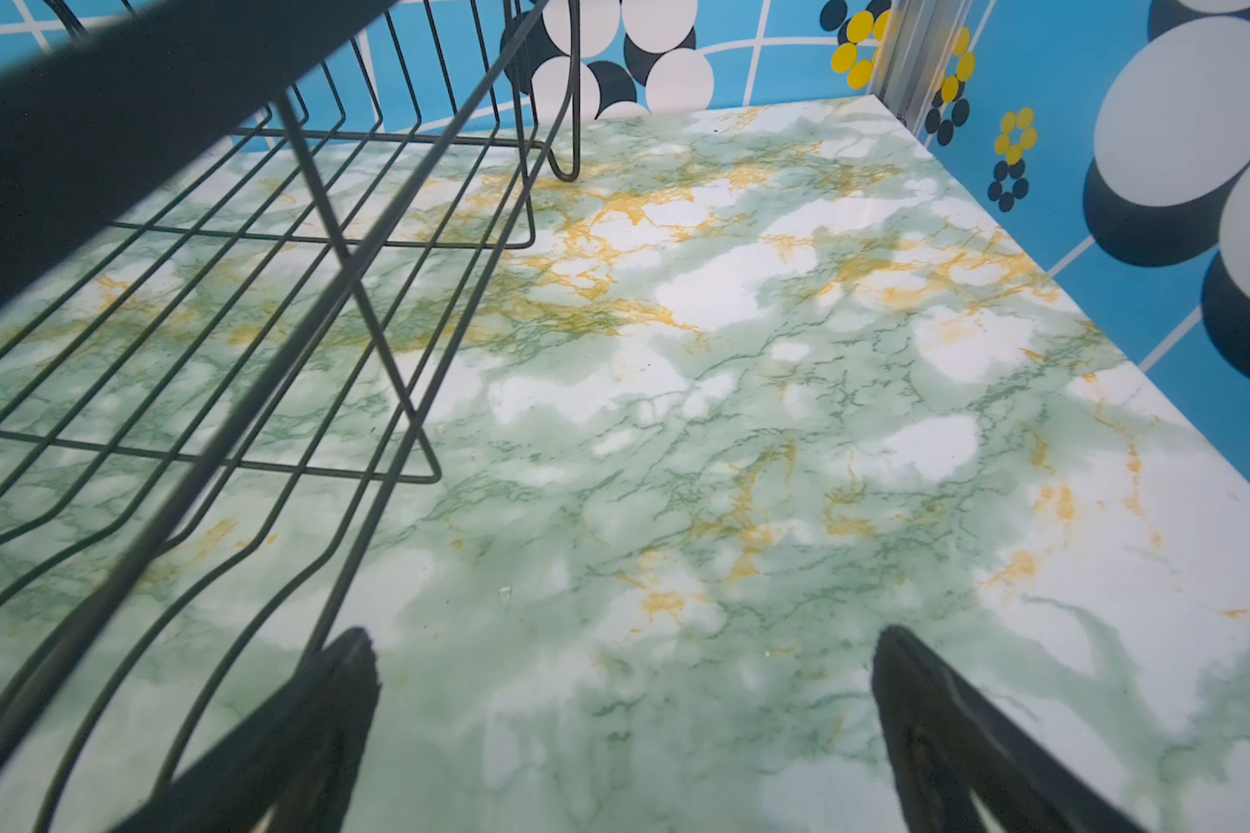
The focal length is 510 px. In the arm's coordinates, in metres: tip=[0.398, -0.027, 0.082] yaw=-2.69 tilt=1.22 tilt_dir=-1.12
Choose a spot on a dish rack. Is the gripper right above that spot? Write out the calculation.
Dish rack: pixel (73, 442)
Spot straight below the gripper: (616, 733)
Gap right in the picture: about -0.218 m
Gap up in the picture: about 0.090 m
Picture right, in the arm's axes = (cos(yaw), sin(yaw)) = (cos(-2.69), sin(-2.69)) = (-0.900, -0.436)
Picture up, in the arm's axes = (-sin(yaw), cos(yaw)) = (0.436, -0.900)
Move = gap right * picture right + gap up * picture up = -0.218 * (-0.900, -0.436) + 0.090 * (0.436, -0.900) = (0.235, 0.014) m
Target = tip + move = (0.398, -0.027) + (0.235, 0.014) = (0.633, -0.013) m
Distance to move = sqrt(0.235^2 + 0.014^2) = 0.235 m
Lined up (within 0.02 m)? 0.235 >= 0.02, so no
